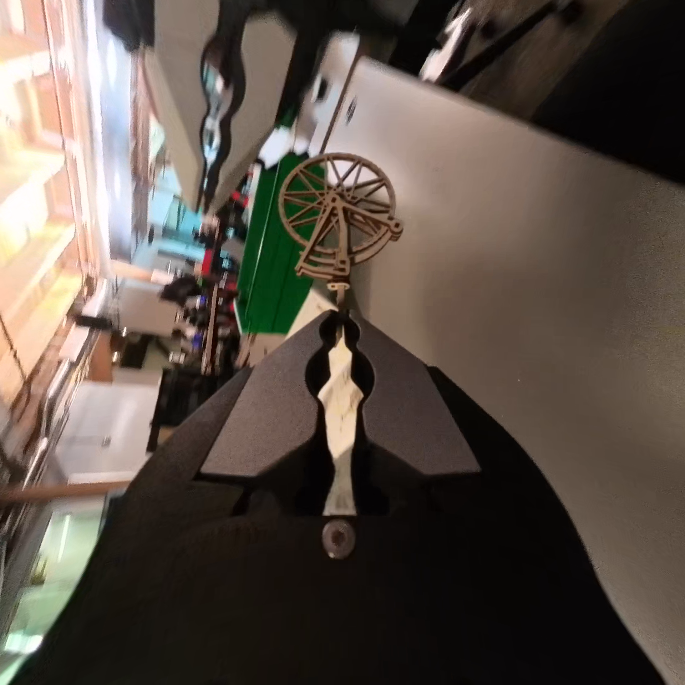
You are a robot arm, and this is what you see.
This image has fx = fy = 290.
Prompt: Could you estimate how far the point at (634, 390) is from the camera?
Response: Its depth is about 0.129 metres.

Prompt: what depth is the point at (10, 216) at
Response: It's roughly 3.968 metres from the lens.

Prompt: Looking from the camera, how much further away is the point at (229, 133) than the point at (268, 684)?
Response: Estimated 0.115 metres.

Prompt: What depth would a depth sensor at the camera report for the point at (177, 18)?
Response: That's 0.123 metres.

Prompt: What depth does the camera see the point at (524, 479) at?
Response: 0.063 metres from the camera.

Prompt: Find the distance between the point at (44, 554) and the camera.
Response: Its depth is about 4.331 metres.

